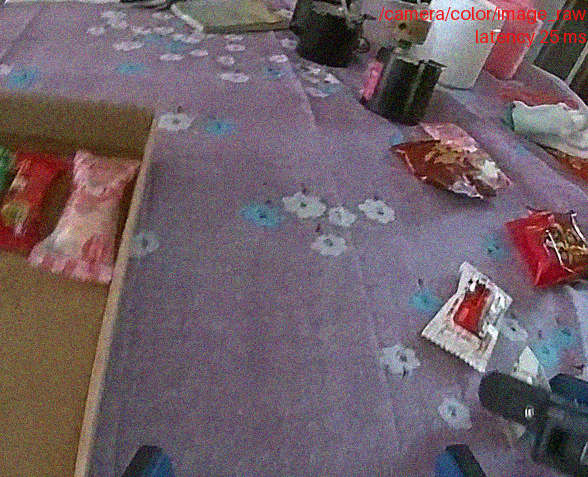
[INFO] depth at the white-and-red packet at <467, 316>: 260 mm.
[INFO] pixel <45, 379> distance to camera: 178 mm.
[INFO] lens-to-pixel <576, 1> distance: 1415 mm.
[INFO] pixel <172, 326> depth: 217 mm.
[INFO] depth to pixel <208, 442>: 182 mm.
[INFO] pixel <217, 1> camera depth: 537 mm.
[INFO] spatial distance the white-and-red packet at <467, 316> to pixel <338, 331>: 75 mm.
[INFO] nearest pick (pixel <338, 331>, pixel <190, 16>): Pixel <338, 331>.
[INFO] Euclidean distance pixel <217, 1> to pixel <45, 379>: 488 mm.
